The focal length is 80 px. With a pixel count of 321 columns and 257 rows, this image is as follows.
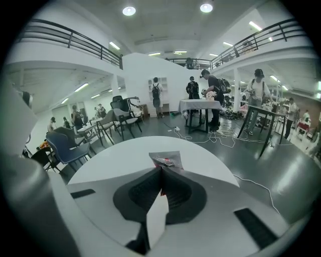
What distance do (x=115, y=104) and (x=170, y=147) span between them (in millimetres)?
2634

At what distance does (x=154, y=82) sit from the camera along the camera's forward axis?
10.356 feet

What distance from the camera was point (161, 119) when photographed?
11.014 ft

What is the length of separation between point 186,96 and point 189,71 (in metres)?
1.555

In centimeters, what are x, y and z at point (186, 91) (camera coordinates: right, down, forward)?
(143.1, -220.9, 405.7)

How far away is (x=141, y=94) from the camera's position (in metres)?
4.092

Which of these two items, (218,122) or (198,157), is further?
(218,122)

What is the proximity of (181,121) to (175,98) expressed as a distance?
6.451 ft

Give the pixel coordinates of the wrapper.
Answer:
[166,160]

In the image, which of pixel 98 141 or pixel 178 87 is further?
pixel 178 87

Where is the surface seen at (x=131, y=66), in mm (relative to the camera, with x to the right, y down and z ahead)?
(-1748, -3621, 3503)

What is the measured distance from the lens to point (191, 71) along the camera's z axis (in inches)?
146.77

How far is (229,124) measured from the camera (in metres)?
2.213

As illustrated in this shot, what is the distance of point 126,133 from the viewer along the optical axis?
2.341m

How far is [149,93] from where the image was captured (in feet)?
13.199

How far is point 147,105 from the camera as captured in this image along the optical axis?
4308 millimetres

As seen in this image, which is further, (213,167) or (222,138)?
(222,138)

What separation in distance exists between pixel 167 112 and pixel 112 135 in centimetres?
319.9
